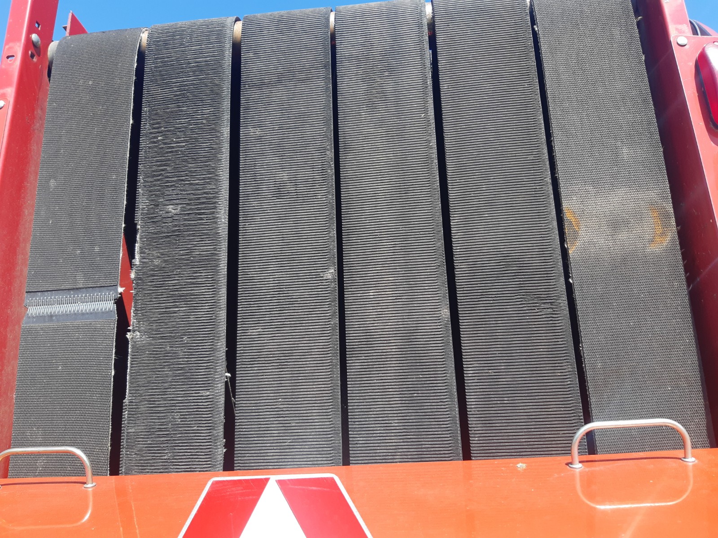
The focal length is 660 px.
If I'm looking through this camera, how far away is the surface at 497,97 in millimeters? The surface at 497,97 sits about 1156 mm away.
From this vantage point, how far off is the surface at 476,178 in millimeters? Close to 1122 mm.
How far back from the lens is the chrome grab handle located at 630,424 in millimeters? Depth: 877 mm.
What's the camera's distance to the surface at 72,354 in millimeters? I'd say 1104 mm.
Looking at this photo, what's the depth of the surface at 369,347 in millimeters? Somewhere near 1063 mm.
